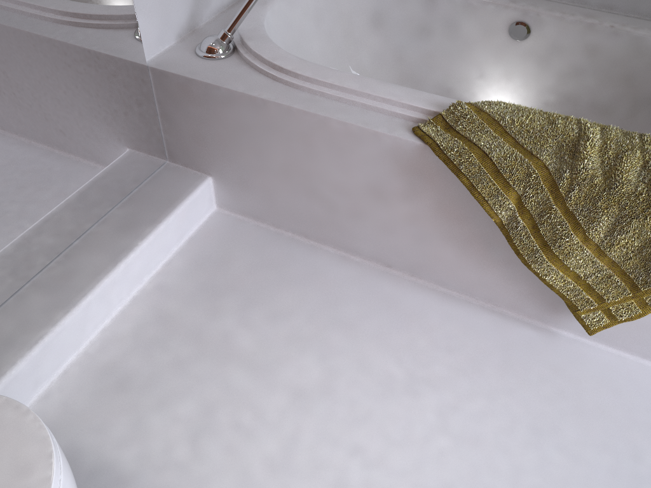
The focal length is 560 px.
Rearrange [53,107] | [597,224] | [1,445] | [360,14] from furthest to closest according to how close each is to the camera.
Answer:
1. [360,14]
2. [53,107]
3. [597,224]
4. [1,445]

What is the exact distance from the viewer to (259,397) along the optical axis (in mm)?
1343

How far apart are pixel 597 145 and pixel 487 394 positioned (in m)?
0.63

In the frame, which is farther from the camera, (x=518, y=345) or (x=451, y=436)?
(x=518, y=345)

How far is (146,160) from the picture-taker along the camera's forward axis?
168 centimetres

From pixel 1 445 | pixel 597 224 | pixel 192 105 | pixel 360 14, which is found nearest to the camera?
pixel 1 445

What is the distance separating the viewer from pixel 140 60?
1513 mm

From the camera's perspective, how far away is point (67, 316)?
1.34m

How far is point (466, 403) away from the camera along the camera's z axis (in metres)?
1.35

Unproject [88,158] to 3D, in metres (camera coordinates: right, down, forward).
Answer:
(-0.61, -0.22, 1.45)

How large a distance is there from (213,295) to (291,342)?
0.27 metres

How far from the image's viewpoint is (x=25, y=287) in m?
1.40

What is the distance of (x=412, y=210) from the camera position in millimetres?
1466

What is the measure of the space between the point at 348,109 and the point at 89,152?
673mm

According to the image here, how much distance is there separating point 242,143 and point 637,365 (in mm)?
1196

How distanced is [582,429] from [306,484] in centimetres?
65

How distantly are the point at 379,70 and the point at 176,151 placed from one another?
88 cm

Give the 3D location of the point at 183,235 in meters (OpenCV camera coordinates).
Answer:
(-0.43, -0.03, 1.70)

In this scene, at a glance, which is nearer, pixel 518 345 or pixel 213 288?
pixel 518 345

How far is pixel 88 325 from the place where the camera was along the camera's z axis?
55.9 inches

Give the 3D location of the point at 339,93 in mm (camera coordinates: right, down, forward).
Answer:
(37, -385, 1445)

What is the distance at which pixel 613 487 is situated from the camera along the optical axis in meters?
1.22

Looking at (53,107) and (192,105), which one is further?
(192,105)
